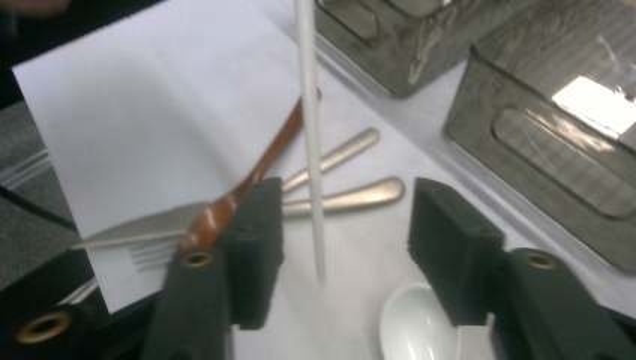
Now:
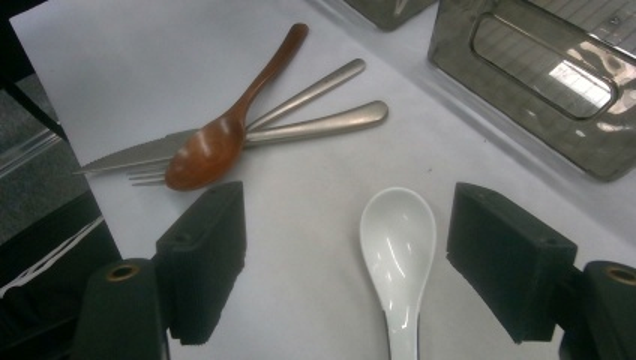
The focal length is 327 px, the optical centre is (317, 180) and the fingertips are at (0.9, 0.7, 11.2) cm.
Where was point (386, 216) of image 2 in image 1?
[407, 312]
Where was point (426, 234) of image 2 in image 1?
[452, 344]
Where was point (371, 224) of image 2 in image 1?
[392, 319]
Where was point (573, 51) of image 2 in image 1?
[587, 146]
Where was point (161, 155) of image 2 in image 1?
[169, 229]
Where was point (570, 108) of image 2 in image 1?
[587, 196]
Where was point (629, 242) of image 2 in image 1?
out of view
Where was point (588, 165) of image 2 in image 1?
[613, 258]
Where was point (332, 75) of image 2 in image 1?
[345, 145]
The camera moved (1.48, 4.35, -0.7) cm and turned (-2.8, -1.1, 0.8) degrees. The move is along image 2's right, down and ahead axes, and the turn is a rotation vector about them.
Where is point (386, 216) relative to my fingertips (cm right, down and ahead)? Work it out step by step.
Match in image 1: (407, 312)
Lens distortion: small
With the camera's turn undone = (407, 312) rotated by (2.8, 1.1, -0.8) degrees = (414, 293)
Shift in y = 293 - 216 = 77 px
Pixels from centre = 293 - 180 = 113 px
Depth = (focal length * move down - pixels from centre * move ahead) / shift = (327 * 4.35 - 113 * (-0.7)) / 77 = (1422.45 - (-79.1)) / 77 = 1501.55 / 77 = 19.5 cm
Right of the camera = (x - centre x) * depth / focal length = (386 - 317) * 19.5 / 327 = 4.1 cm
Down from the camera = (y - centre y) * depth / focal length = (216 - 180) * 19.5 / 327 = 2.1 cm
Offset = (right, down, depth) - fingertips = (4.1, 2.1, 19.5) - (0.9, 0.7, 11.2) = (3.2, 1.4, 8.3) cm
Between the fingers? no
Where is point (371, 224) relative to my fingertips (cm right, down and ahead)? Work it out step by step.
Match in image 1: (392, 319)
Lens distortion: small
With the camera's turn undone = (392, 319) rotated by (2.8, 1.1, -0.8) degrees = (399, 300)
Shift in y = 300 - 224 = 76 px
Pixels from centre = 300 - 180 = 120 px
Depth = (focal length * move down - pixels from centre * move ahead) / shift = (327 * 4.35 - 120 * (-0.7)) / 76 = (1422.45 - (-84)) / 76 = 1506.45 / 76 = 19.8 cm
Right of the camera = (x - centre x) * depth / focal length = (371 - 317) * 19.8 / 327 = 3.3 cm
Down from the camera = (y - centre y) * depth / focal length = (224 - 180) * 19.8 / 327 = 2.7 cm
Offset = (right, down, depth) - fingertips = (3.3, 2.7, 19.8) - (0.9, 0.7, 11.2) = (2.4, 2.0, 8.6) cm
Between the fingers? no
